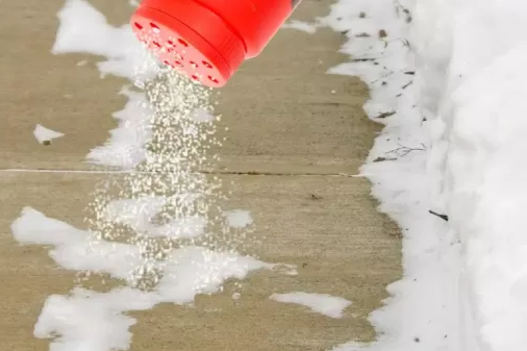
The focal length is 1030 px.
sensor-to-perforated cap at x=187, y=36 distance (centimetres) ... 74
the perforated cap at x=187, y=36 longest dimension (centimetres) ... 8
